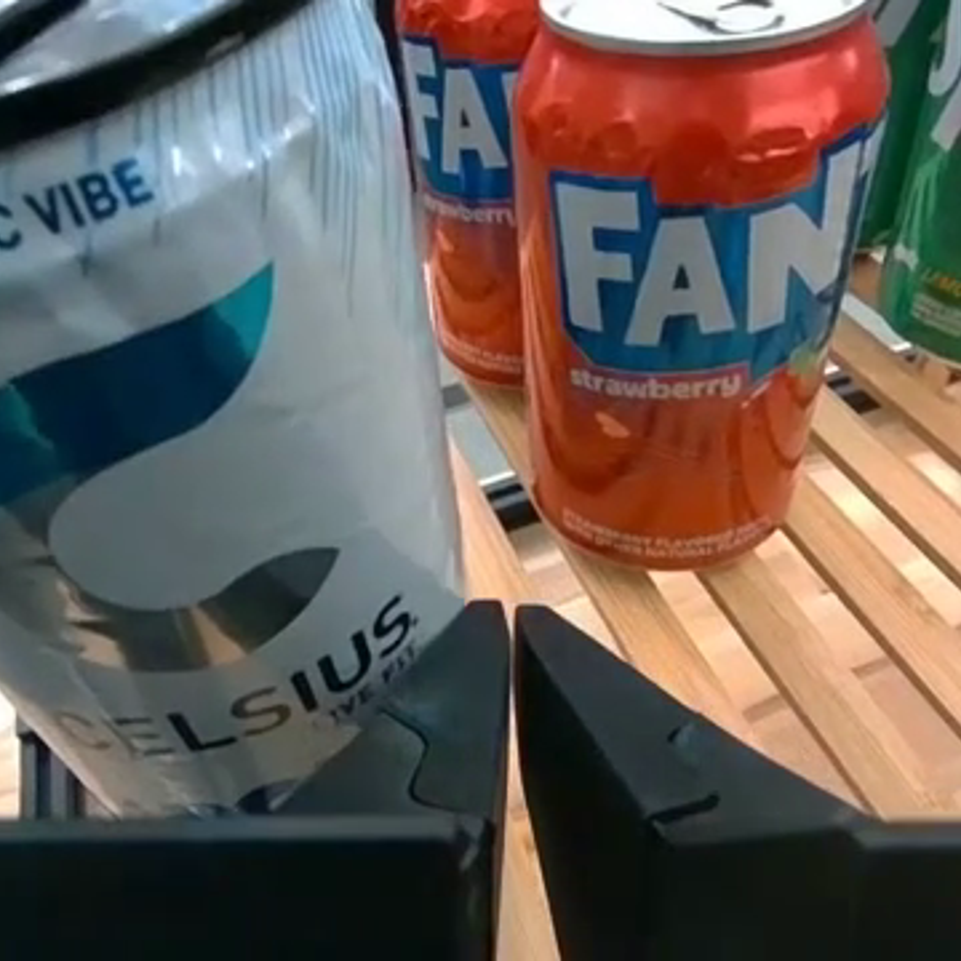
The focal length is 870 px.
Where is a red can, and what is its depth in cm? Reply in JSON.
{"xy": [698, 102], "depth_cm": 13.0}
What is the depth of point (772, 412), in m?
0.171
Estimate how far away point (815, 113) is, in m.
0.131
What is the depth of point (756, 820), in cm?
5.7
